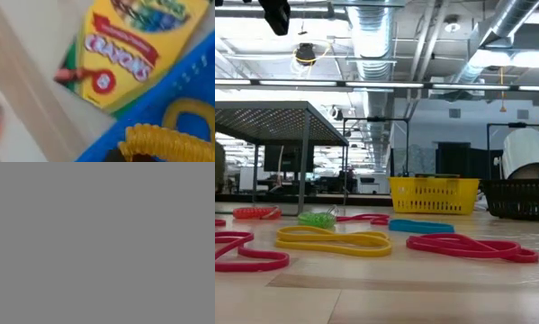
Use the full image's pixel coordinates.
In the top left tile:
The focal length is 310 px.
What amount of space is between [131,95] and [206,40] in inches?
2.89

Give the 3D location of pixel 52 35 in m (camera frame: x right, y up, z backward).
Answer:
(-0.043, 0.034, -0.241)

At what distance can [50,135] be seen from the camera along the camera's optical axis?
242 millimetres

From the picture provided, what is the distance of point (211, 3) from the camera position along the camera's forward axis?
8.34 inches

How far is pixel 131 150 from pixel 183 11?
134 mm

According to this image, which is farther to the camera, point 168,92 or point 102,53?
point 102,53

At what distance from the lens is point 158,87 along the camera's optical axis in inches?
6.45

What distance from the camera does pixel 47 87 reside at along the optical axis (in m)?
0.24

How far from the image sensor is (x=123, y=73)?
8.54 inches

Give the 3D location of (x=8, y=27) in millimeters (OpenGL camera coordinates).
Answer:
(-80, 42, -250)

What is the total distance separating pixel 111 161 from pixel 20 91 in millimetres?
173

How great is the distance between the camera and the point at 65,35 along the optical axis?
0.24 meters

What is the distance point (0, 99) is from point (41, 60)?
0.05 metres

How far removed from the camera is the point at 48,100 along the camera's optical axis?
0.24m

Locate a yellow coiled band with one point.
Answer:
[188,157]

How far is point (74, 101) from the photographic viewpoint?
9.30 inches

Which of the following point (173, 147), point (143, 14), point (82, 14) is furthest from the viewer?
point (82, 14)

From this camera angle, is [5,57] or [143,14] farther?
[5,57]
